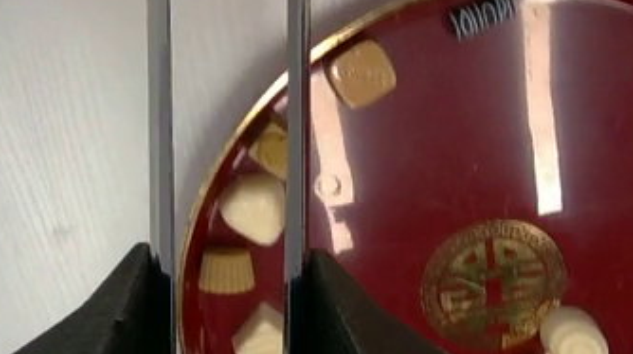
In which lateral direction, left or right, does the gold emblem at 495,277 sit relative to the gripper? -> Should be right.
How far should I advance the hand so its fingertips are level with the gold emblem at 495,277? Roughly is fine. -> 108 millimeters or so.
